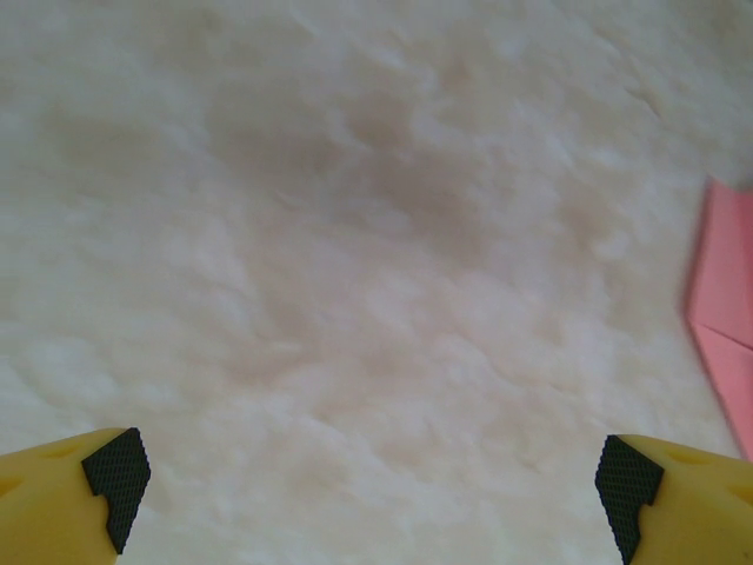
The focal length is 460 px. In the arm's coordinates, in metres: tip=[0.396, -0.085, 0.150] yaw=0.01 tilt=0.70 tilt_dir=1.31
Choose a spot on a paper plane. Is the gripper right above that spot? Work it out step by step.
Paper plane: at (720, 297)
Going straight down, the gripper lands at: (309, 414)
Offset right in the picture ≈ 0.242 m
Offset up in the picture ≈ 0.066 m
Picture right, in the arm's axes = (cos(yaw), sin(yaw)) = (cos(0.01), sin(0.01)) = (1.000, 0.010)
Picture up, in the arm's axes = (-sin(yaw), cos(yaw)) = (-0.010, 1.000)
Move = offset right * picture right + offset up * picture up = 0.242 * (1.000, 0.010) + 0.066 * (-0.010, 1.000) = (0.241, 0.068) m
New position = tip + move = (0.396, -0.085) + (0.241, 0.068) = (0.637, -0.017) m
Length of the move = sqrt(0.241^2 + 0.068^2) = 0.250 m
Lined up (within 0.02 m)? 0.250 >= 0.02, so no
